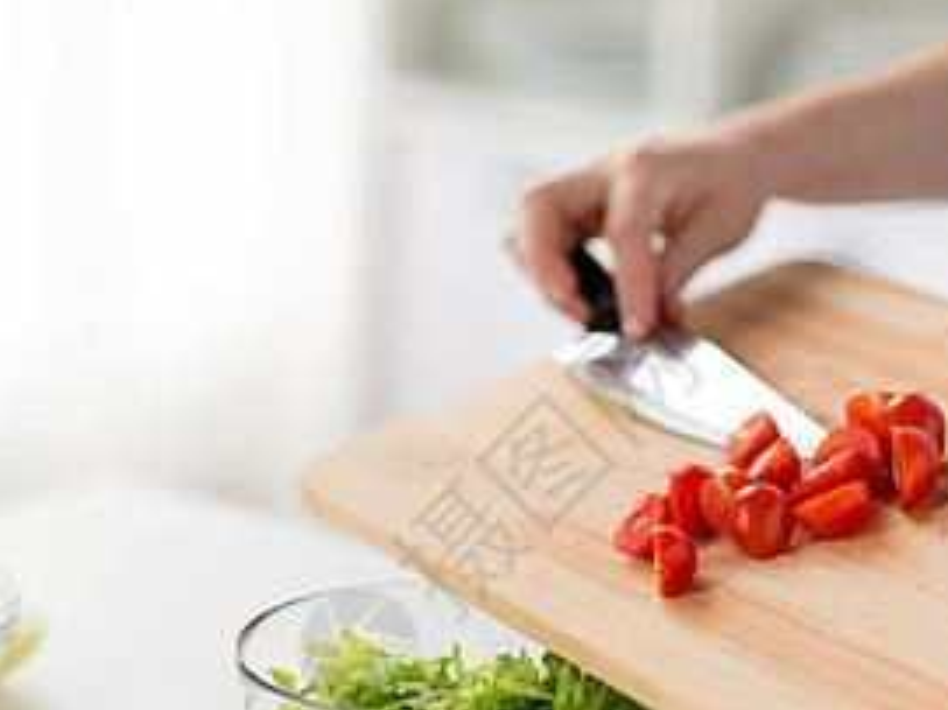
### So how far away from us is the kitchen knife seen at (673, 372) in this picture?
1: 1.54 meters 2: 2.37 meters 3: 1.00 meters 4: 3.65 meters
1

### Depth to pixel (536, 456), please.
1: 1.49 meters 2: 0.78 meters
1

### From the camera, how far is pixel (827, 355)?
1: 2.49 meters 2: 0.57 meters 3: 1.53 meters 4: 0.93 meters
3

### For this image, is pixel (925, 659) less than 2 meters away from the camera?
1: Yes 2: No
1

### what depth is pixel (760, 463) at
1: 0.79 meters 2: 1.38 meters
2

